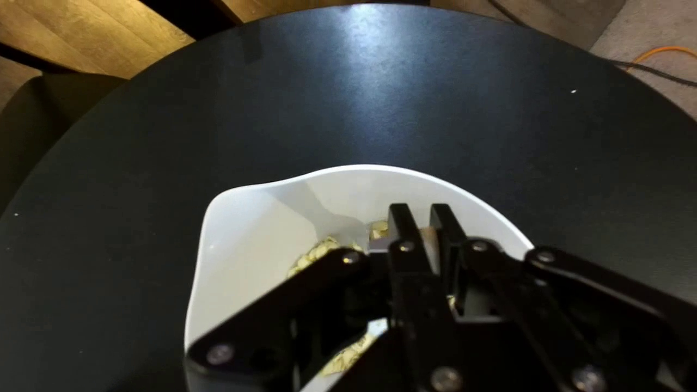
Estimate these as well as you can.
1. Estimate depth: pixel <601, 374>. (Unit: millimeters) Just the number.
70
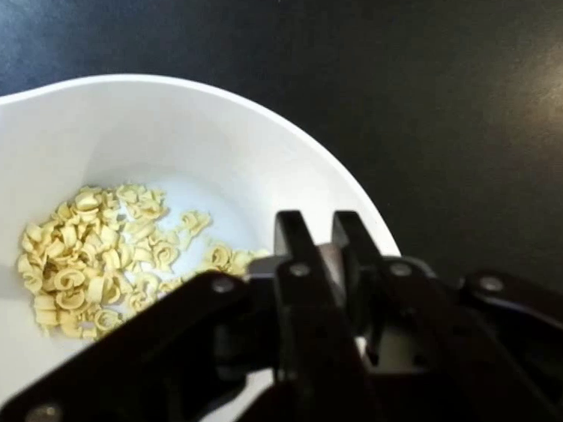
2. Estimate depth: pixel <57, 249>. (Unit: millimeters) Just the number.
367
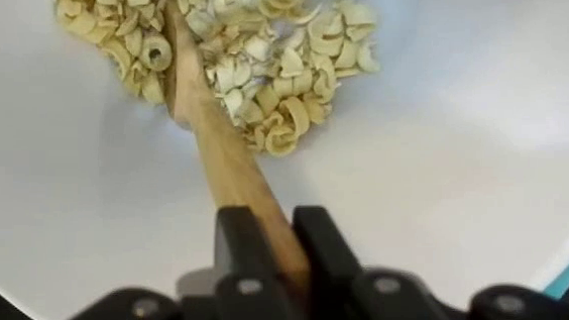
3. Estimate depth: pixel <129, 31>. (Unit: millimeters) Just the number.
380
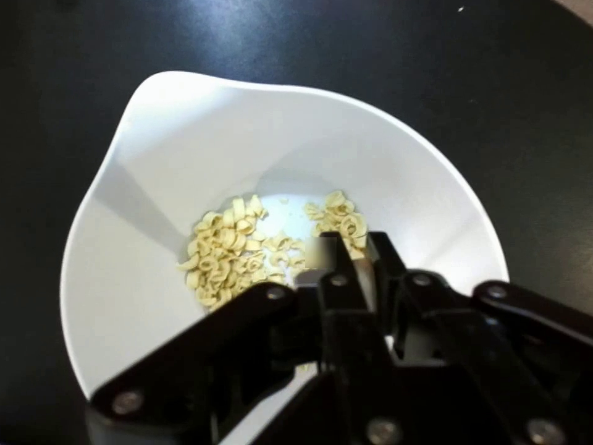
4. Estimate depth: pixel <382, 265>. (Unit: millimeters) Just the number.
147
